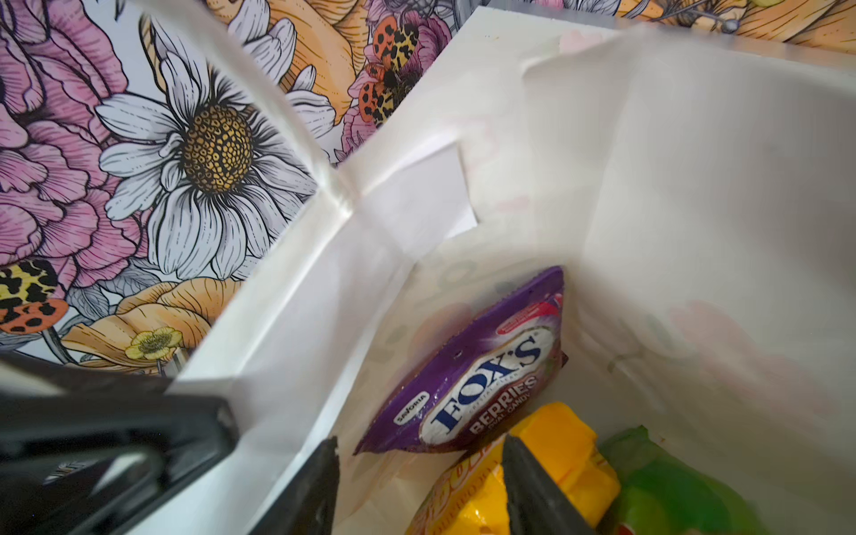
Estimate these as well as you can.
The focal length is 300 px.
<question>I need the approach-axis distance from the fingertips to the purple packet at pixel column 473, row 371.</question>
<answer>8 cm from the fingertips.</answer>
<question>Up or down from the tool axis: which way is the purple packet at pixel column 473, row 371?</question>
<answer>Move down.</answer>
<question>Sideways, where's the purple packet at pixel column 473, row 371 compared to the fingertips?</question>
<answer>Estimate: 3 cm right.</answer>
